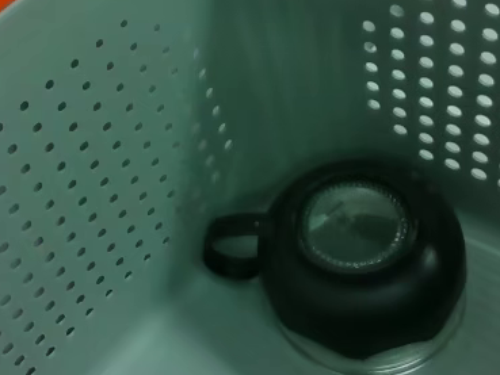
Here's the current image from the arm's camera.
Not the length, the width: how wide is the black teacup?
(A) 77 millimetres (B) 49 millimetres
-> A
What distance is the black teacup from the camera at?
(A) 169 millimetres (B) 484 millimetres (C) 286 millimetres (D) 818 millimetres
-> C
